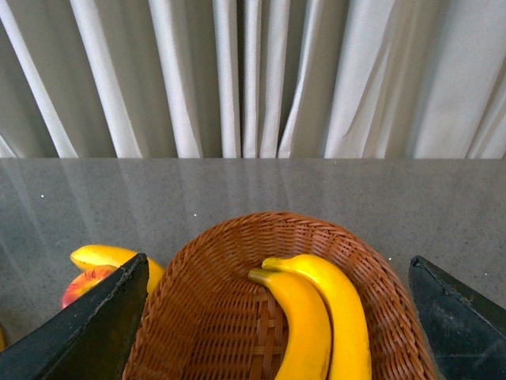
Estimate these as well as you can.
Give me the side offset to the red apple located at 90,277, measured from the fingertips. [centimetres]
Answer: Something like 18.6 centimetres left.
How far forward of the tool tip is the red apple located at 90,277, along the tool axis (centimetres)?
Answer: Roughly 17.3 centimetres.
